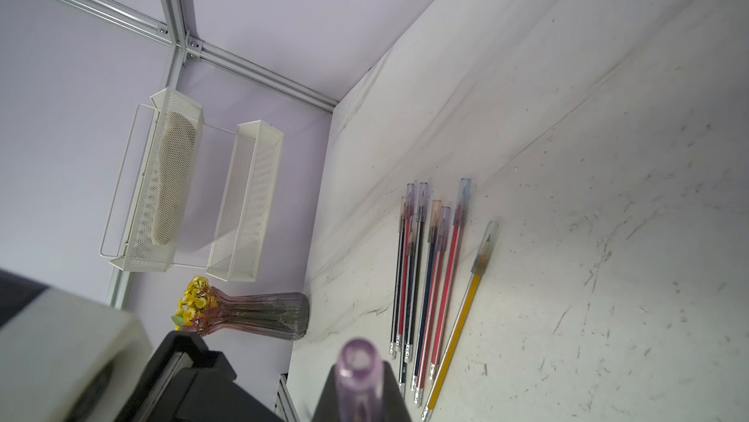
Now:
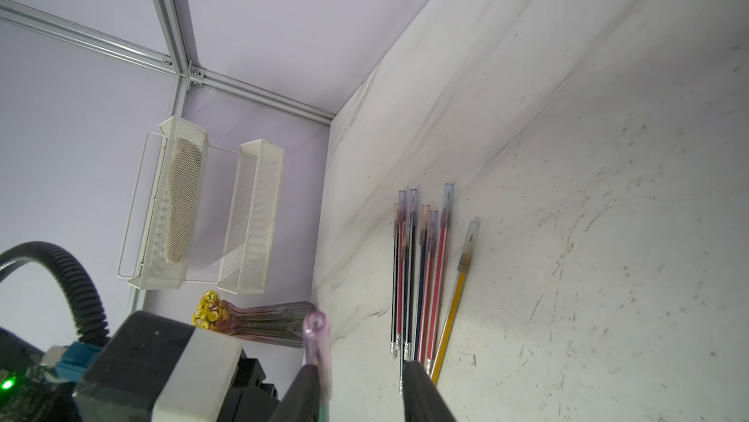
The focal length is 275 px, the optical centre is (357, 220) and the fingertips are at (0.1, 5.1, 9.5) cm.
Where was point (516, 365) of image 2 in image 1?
[535, 379]
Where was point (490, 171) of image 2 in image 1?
[513, 168]
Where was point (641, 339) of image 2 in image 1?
[692, 364]
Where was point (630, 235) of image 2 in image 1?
[683, 247]
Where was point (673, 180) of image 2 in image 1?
[743, 188]
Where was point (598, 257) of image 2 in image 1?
[642, 269]
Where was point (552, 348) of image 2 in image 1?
[580, 364]
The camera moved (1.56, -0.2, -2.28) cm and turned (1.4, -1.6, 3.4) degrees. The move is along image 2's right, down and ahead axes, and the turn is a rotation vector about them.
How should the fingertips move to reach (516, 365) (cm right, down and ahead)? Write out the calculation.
Same point in image 1: (535, 379)
Lens distortion: small
With the camera's turn undone = (535, 379) rotated by (-1.4, 1.6, -3.4) degrees = (558, 380)
Shift in x = 558 - 516 = 42 px
Pixels from centre = 558 - 357 = 201 px
Depth = (focal length * move right - pixels from centre * move ahead) / shift = (275 * 1.56 - 201 * (-2.28)) / 42 = (429 - (-458.28)) / 42 = 887.28 / 42 = 21.1 cm
Right of the camera ~ 12.2 cm
Down from the camera ~ 10.4 cm
From the fingertips = (right, down, depth) - fingertips = (12.2, 10.4, 21.1) - (0.1, 5.1, 9.5) = (12.1, 5.3, 11.6) cm
Is that point where the fingertips would close? no
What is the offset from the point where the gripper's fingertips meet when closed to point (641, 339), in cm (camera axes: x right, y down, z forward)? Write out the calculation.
Same point in image 1: (692, 364)
Lens distortion: small
With the camera's turn undone = (692, 364) rotated by (-1.4, 1.6, -3.4) degrees = (725, 357)
Shift in x = 725 - 641 = 84 px
Pixels from centre = 725 - 357 = 368 px
Depth = (focal length * move right - pixels from centre * move ahead) / shift = (275 * 1.56 - 368 * (-2.28)) / 84 = (429 - (-839.04)) / 84 = 1268.04 / 84 = 15.1 cm
Right of the camera ~ 15.7 cm
Down from the camera ~ 6.1 cm
From the fingertips = (right, down, depth) - fingertips = (15.7, 6.1, 15.1) - (0.1, 5.1, 9.5) = (15.6, 1.0, 5.6) cm
Is that point where the fingertips would close? no
